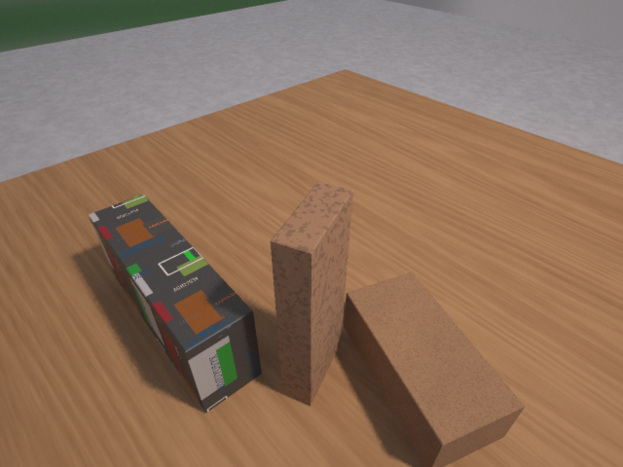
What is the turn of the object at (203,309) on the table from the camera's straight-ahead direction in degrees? 40°.
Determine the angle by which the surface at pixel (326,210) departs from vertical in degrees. 90°.
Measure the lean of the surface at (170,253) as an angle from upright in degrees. 90°.
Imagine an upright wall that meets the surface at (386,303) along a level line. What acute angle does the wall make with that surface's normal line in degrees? 0°.
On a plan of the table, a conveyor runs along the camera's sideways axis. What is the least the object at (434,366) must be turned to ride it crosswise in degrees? 22°.
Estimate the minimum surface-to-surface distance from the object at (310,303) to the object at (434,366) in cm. 1 cm.
